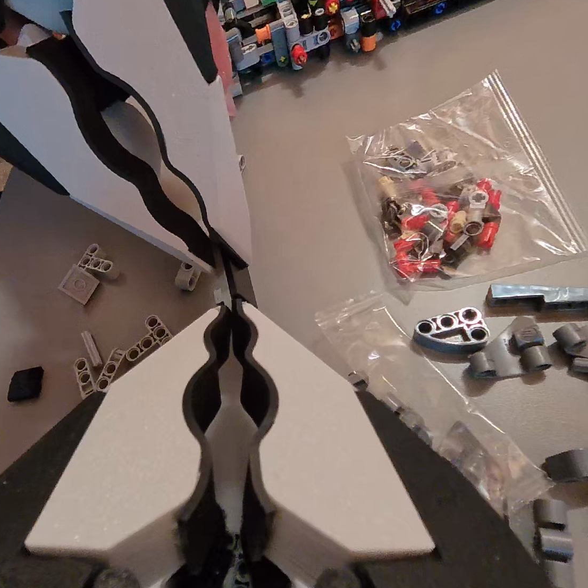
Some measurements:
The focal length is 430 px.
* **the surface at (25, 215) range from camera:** 0.271 m
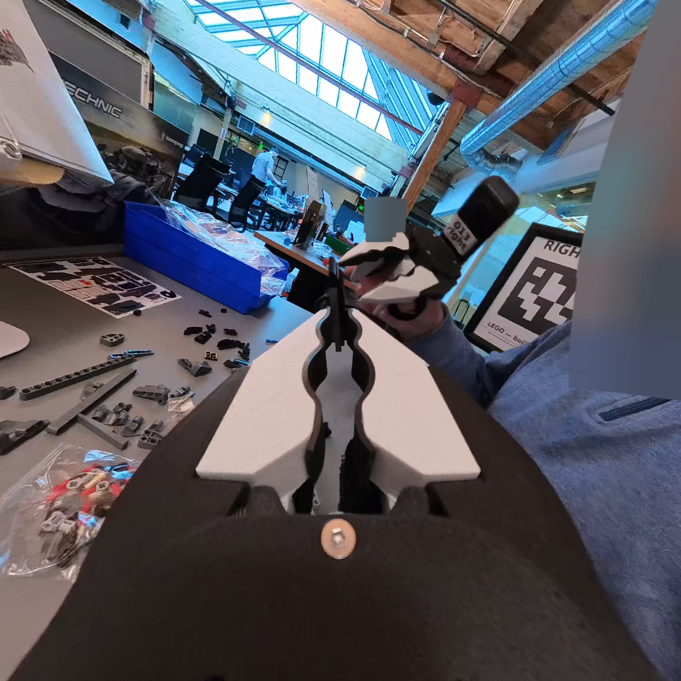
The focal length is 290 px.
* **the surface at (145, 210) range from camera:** 0.579 m
